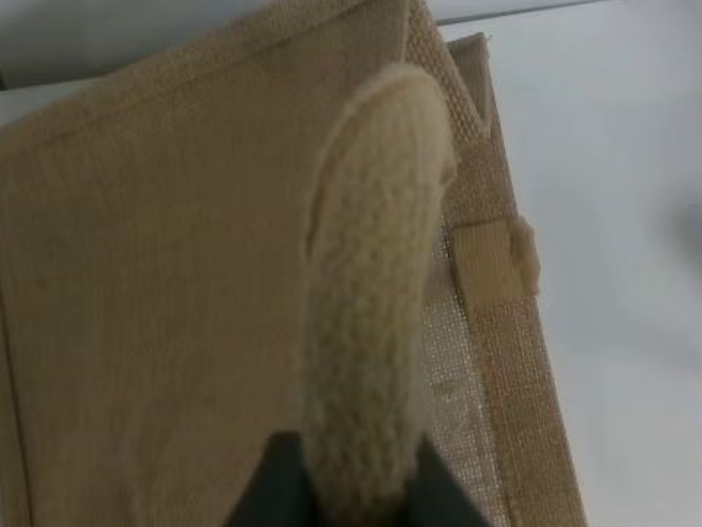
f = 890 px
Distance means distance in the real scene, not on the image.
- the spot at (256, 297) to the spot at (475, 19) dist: 28 centimetres.
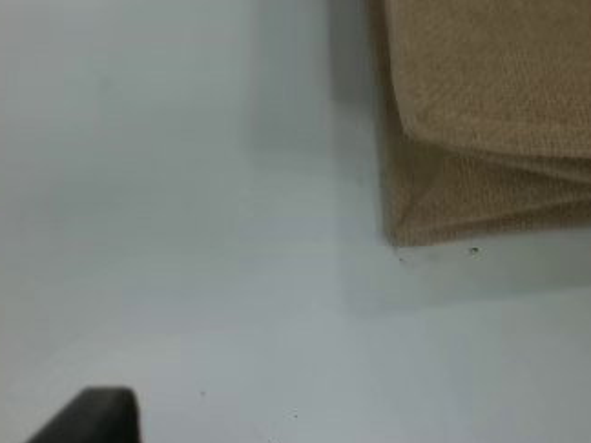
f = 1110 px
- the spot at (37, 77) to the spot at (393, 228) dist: 16 centimetres.
